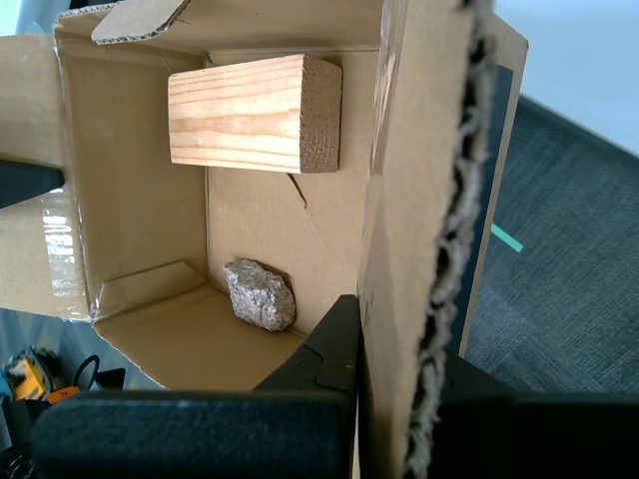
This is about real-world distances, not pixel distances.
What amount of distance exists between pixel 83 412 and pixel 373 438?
0.147 feet

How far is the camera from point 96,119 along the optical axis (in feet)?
0.80

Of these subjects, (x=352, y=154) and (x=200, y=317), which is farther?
(x=200, y=317)

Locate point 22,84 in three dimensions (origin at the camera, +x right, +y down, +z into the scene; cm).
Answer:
(-17.4, -9.2, 22.3)

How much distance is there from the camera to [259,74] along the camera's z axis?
0.21 meters

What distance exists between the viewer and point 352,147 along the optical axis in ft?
0.74

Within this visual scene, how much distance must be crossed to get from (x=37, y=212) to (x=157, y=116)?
0.10 m

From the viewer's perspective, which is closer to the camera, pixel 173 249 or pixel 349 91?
pixel 349 91

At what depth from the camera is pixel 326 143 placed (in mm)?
218

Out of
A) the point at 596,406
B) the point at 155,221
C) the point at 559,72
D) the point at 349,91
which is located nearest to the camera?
the point at 596,406

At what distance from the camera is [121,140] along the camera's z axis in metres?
0.26

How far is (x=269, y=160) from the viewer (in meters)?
0.22

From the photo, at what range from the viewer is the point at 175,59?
10.57 inches

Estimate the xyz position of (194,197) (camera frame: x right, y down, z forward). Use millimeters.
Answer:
(-106, -38, 315)

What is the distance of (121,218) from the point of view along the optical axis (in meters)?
0.27

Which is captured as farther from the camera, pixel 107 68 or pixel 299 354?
pixel 107 68

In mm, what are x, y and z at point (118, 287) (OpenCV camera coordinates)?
(-151, 32, 284)

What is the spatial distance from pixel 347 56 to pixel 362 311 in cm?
17.0

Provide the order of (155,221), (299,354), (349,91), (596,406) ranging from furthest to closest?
(155,221) > (349,91) > (299,354) > (596,406)

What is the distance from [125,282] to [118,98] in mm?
129

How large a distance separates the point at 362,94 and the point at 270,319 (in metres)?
0.17

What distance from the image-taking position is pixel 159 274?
0.31 m

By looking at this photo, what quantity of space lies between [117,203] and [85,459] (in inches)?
10.39
